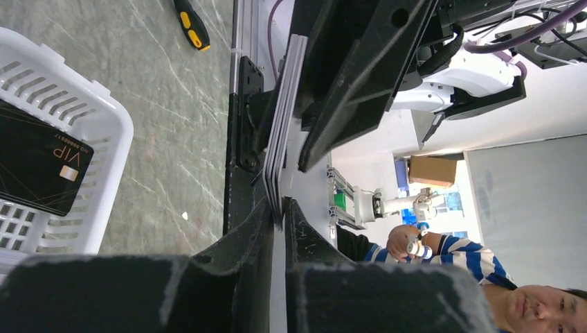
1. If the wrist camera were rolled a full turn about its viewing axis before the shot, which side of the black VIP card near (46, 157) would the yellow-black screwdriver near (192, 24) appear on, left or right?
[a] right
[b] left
a
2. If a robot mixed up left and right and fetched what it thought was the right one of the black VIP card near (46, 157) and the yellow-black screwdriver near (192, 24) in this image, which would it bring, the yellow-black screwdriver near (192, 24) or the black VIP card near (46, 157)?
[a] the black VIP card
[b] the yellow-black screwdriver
a
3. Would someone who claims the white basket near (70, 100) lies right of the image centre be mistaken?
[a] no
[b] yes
b
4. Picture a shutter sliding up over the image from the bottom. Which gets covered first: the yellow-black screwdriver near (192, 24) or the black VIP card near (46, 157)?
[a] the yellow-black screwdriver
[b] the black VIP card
b
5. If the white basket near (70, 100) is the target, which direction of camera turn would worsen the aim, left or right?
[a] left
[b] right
b
